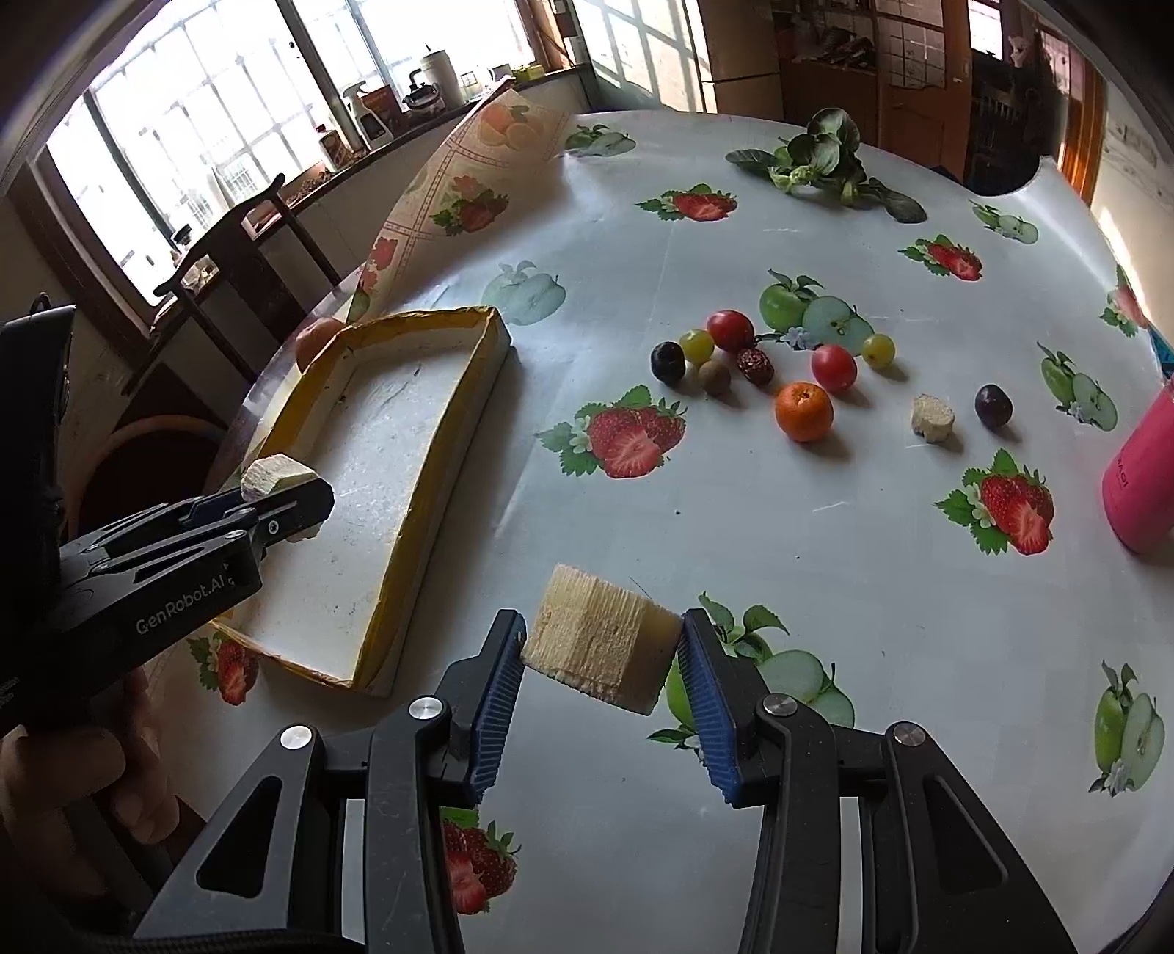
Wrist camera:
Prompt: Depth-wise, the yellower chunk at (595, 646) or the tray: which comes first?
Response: the yellower chunk

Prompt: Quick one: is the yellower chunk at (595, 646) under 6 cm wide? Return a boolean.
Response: true

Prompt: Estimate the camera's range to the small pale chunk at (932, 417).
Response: 21.3 cm

